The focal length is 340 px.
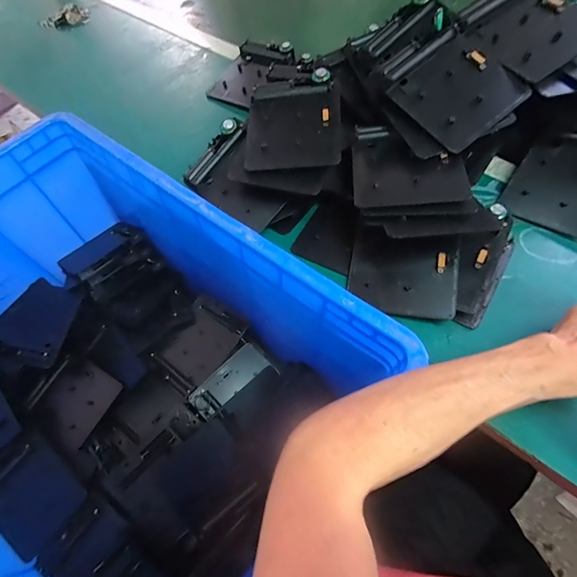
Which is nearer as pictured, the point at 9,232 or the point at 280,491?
the point at 280,491

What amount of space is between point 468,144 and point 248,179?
0.774 feet

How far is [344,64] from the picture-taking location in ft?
1.584

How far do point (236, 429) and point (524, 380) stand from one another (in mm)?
349

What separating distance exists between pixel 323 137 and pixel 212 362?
364 millimetres

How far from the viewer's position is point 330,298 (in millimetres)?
329

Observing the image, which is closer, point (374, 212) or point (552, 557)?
point (374, 212)

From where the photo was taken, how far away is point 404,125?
39.2cm

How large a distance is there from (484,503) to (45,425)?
2.044 feet

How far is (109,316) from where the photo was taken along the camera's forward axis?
525 millimetres

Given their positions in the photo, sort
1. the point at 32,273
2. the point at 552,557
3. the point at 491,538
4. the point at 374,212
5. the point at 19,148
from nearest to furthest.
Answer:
the point at 374,212 < the point at 491,538 < the point at 19,148 < the point at 32,273 < the point at 552,557

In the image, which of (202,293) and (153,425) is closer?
(153,425)

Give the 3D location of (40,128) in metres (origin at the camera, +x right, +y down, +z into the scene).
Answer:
(-0.347, -0.219, 0.467)

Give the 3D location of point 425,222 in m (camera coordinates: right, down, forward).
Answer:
(0.136, -0.064, 0.357)

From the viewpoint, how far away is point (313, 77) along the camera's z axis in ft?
1.430

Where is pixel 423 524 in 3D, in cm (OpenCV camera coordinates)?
(15.6, 27.7, 37.7)

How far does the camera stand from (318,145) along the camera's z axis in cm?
40.6

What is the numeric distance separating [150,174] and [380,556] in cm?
51.5

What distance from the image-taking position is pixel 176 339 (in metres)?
0.565

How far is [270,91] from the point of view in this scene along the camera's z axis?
0.443 meters

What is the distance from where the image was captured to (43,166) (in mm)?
491

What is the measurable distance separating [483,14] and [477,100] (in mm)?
118

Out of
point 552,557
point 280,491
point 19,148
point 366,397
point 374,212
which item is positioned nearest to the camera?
point 280,491
